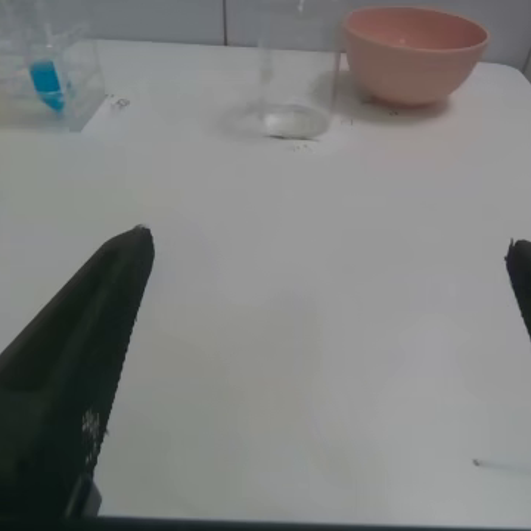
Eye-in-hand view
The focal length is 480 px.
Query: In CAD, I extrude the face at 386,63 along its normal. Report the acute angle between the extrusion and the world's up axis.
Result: roughly 72 degrees
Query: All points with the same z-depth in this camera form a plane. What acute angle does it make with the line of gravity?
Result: roughly 42 degrees
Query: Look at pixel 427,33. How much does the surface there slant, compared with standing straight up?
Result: roughly 17 degrees
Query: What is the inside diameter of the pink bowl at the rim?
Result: roughly 14 cm
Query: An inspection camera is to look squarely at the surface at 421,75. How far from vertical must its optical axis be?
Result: roughly 70 degrees
